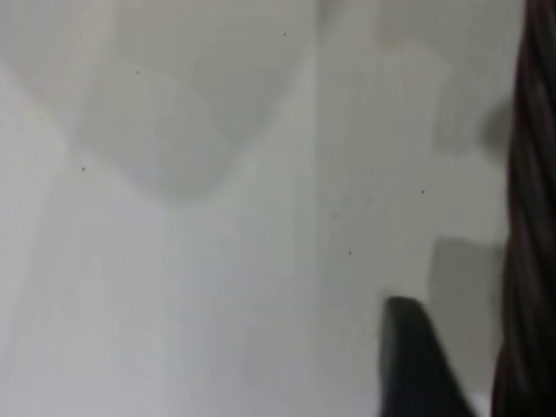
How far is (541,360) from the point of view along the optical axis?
0.387ft

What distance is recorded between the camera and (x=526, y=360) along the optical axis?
125 mm

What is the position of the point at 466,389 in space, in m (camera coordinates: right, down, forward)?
(0.072, 0.070, 0.213)

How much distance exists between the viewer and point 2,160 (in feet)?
1.07

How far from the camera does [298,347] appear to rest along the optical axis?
0.25 metres

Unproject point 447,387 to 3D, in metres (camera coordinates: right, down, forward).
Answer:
(0.027, 0.029, 0.089)

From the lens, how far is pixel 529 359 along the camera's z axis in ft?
0.40

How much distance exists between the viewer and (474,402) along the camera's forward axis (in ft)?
0.70

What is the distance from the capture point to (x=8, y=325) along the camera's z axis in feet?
1.11

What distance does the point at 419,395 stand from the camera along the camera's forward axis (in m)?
0.09

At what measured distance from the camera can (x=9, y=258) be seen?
33.1cm

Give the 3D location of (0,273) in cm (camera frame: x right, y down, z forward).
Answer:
(-17.7, 3.7, 33.6)
